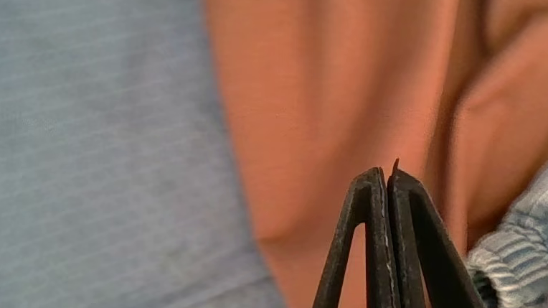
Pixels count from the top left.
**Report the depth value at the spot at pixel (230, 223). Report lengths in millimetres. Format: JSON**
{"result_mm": 243}

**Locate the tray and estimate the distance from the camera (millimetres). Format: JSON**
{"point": null, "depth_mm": null}

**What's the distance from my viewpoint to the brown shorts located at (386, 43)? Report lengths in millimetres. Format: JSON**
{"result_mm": 230}

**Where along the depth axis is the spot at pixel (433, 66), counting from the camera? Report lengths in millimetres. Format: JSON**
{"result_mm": 223}

